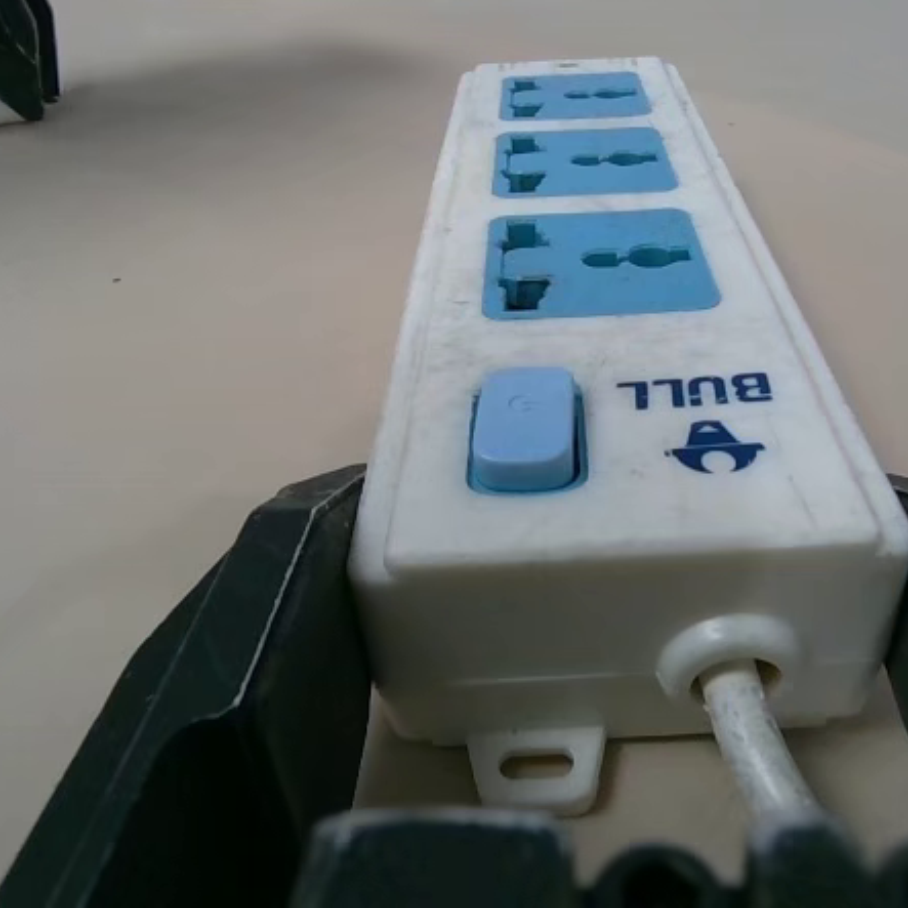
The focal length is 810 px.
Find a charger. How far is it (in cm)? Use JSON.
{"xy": [630, 509], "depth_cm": 7.8}
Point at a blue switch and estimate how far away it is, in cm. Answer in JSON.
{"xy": [525, 417], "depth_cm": 8.4}
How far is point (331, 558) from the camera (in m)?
0.074
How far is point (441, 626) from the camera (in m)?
0.078
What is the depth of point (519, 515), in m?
0.078
